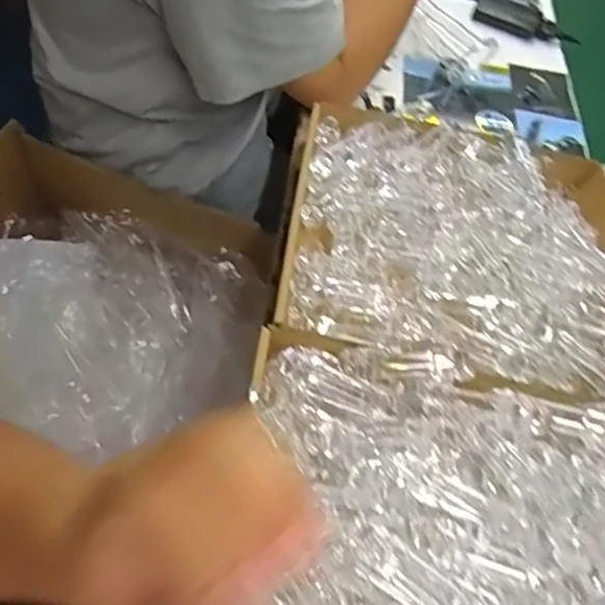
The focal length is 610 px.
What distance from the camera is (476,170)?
1.981 feet

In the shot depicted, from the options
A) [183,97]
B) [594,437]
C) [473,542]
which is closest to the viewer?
[473,542]

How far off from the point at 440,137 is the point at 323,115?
0.393 feet

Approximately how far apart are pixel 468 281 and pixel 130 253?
0.44 meters

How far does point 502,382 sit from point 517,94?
1.426ft

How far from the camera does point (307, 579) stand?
1.330 feet

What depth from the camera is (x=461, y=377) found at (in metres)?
0.47

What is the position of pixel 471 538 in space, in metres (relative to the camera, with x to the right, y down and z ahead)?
(0.102, 0.141, 0.424)

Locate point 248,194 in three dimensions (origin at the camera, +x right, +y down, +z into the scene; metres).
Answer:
(-0.074, -0.145, 0.794)

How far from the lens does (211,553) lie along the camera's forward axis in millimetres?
198

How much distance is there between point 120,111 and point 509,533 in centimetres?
56.9

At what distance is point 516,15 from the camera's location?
0.84 m

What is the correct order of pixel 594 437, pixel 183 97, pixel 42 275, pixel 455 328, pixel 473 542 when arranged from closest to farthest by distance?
1. pixel 473 542
2. pixel 594 437
3. pixel 455 328
4. pixel 183 97
5. pixel 42 275

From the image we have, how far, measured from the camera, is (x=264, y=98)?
33.42 inches

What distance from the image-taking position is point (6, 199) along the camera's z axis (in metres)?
0.75

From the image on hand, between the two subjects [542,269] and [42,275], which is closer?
[542,269]

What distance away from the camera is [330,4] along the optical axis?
22.01 inches

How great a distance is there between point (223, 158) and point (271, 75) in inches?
7.88

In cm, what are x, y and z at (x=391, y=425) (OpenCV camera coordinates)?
(5.7, 7.8, 43.8)

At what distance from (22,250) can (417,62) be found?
565 millimetres

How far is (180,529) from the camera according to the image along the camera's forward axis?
0.652 feet

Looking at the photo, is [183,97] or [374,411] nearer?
[374,411]

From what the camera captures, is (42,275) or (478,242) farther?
(42,275)
